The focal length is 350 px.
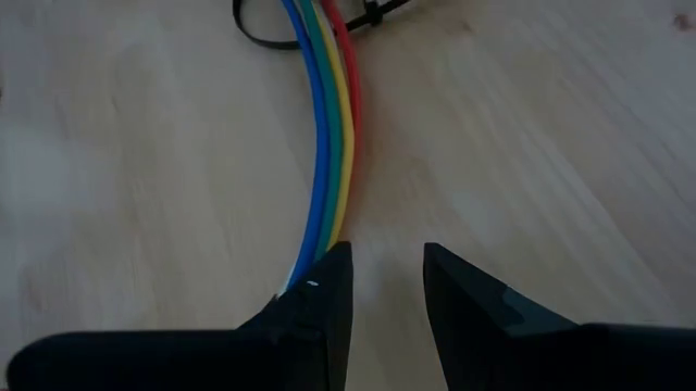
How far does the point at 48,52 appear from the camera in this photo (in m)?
0.231

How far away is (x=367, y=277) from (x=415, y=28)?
0.341 feet

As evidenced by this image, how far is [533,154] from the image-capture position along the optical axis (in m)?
0.123

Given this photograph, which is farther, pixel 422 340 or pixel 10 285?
pixel 10 285

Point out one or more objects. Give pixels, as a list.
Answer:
- thin black zip tie [370,16]

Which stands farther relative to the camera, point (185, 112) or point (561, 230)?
point (185, 112)

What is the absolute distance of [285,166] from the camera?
0.152 m

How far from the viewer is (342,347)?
0.079m

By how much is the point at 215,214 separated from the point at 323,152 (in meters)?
0.060

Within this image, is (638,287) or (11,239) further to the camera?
(11,239)

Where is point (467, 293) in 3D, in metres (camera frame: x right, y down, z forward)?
(0.023, 0.019, 0.070)

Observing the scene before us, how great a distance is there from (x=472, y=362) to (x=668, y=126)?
104 mm

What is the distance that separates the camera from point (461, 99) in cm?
13.5

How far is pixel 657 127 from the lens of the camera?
11.3 cm

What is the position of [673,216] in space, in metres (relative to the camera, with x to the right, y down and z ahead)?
(0.098, 0.006, 0.106)

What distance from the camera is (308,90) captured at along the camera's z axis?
0.158 metres

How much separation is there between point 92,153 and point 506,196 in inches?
8.31

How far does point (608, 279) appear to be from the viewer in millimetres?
108
